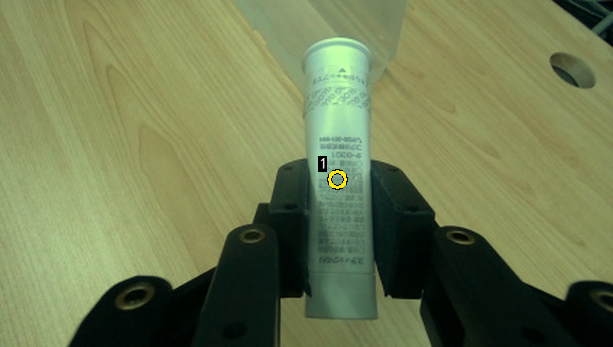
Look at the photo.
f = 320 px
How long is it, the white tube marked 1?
It's about 9.3 cm long.

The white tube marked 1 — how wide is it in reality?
Somewhere near 1.9 cm.

